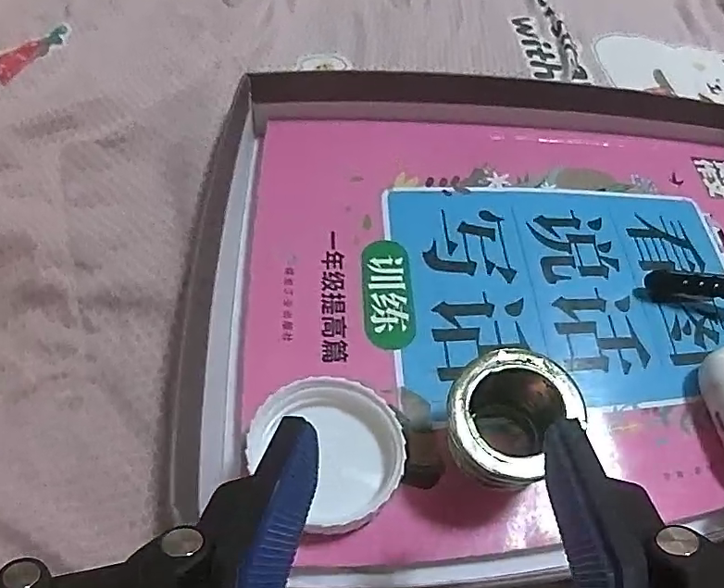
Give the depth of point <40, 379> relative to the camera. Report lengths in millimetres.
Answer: The camera is 199 mm from point <40, 379>.
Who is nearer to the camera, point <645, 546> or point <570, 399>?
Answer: Point <645, 546>.
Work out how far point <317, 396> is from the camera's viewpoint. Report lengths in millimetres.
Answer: Looks like 185 mm.
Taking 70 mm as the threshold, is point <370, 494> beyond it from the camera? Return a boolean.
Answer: true
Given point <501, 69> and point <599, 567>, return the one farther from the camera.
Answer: Point <501, 69>, by depth.
